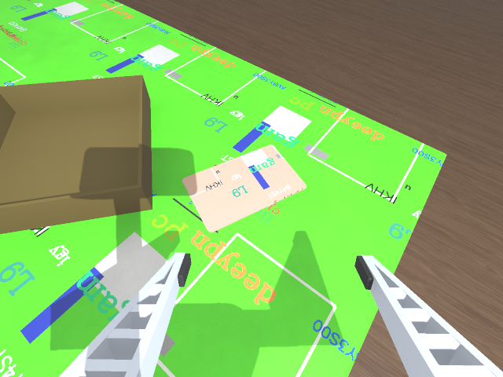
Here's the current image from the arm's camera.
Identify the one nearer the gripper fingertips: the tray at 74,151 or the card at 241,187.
The card
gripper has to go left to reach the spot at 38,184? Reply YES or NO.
YES
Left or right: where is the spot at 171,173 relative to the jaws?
Left
